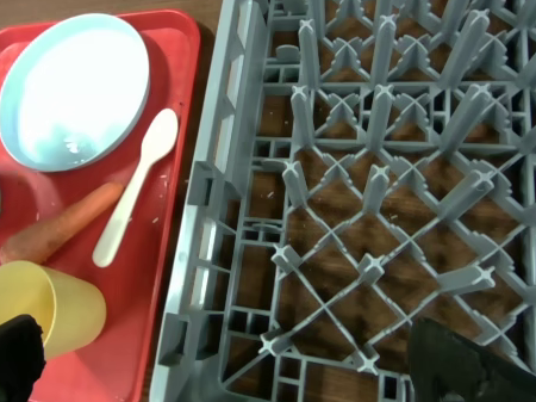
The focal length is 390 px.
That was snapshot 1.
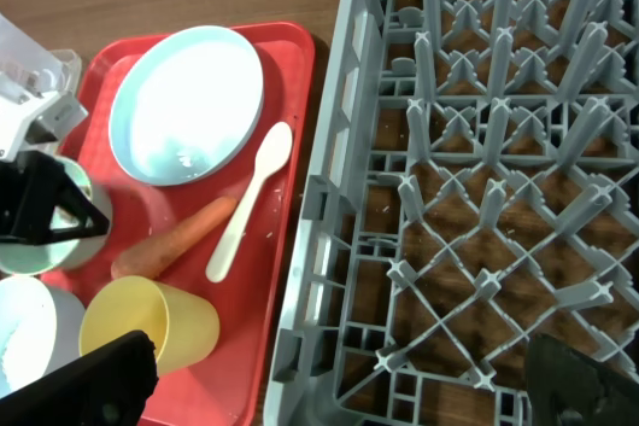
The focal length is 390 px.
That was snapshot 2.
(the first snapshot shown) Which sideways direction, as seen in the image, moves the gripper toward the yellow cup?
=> left
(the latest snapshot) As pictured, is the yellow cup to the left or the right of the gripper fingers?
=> left
